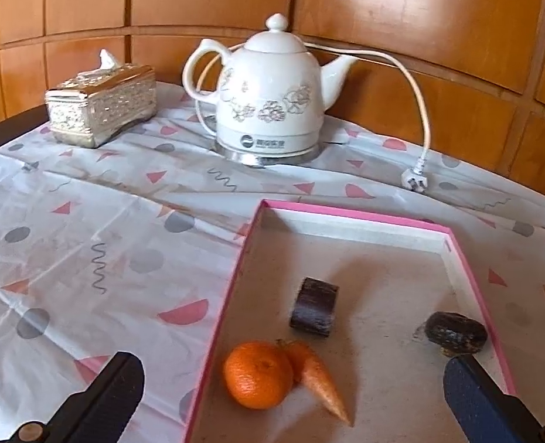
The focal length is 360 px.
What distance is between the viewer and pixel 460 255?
0.285m

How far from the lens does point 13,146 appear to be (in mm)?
513

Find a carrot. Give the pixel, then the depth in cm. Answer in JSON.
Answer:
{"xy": [323, 382], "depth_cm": 19.0}

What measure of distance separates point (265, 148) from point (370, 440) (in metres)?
0.365

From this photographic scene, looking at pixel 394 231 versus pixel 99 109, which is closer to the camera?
pixel 394 231

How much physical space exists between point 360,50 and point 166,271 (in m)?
0.421

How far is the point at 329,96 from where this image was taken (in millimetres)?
461

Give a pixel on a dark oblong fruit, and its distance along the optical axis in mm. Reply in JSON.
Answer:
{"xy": [456, 331], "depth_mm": 206}

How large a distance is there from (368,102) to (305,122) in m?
0.146

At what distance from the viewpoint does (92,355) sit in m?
0.207

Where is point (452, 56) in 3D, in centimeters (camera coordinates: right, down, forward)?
(25.6, -24.6, 43.6)

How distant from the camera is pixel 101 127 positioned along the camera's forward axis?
50.3 centimetres

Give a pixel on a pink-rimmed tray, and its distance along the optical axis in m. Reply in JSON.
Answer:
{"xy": [244, 265], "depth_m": 0.276}

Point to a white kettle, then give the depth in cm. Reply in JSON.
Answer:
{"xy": [270, 98], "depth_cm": 42.2}

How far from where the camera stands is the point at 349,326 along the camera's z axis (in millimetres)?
245

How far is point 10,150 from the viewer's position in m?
0.495

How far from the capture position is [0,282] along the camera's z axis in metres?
0.250

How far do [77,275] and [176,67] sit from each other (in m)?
0.527

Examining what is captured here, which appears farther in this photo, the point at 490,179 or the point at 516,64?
the point at 490,179

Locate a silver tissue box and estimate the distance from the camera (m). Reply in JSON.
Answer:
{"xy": [100, 104], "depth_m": 0.486}

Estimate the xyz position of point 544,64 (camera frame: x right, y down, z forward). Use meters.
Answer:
(0.383, -0.237, 0.369)

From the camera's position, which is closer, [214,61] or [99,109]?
[99,109]
